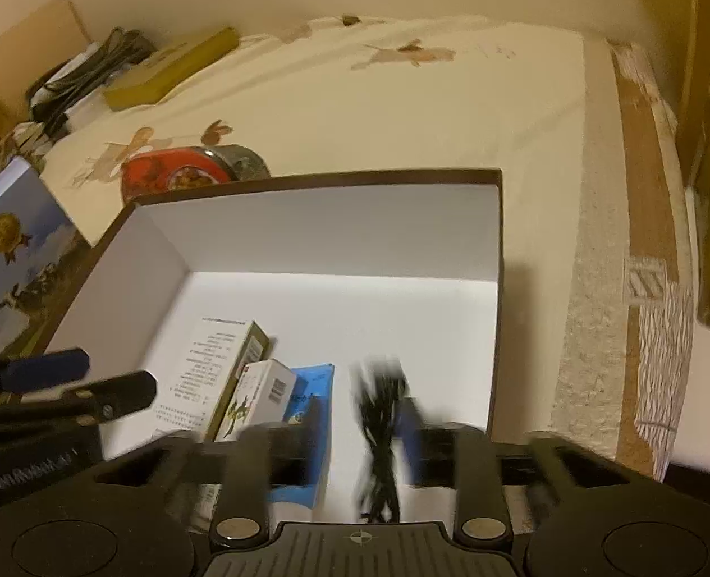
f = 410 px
distance from camera to the spot at pixel (566, 483) in cm? Tell me briefly.
Depth: 6.4 centimetres.

distance from camera to the spot at pixel (577, 92) in cm? Tell me briefly.
Depth: 50.7 centimetres.

distance from camera to the spot at pixel (621, 346) in cm? Tell me briefly.
Depth: 27.5 centimetres.

distance from camera to the spot at pixel (313, 24) in cm? Tell me briefly.
Depth: 93.5 centimetres.

distance from camera to the spot at pixel (693, 183) in cm? Tell me briefly.
Depth: 41.9 centimetres.

distance from camera to the spot at pixel (403, 91) in cm? Tell me briefly.
Depth: 61.0 centimetres.

What's the distance from my viewpoint to the spot at pixel (366, 133) in cm? Answer in a sentence.
That's 55.3 centimetres.

Can you measure the spot at pixel (566, 483) to the spot at pixel (403, 91) in cm? Tell me briefly.
Just about 64.8 centimetres.

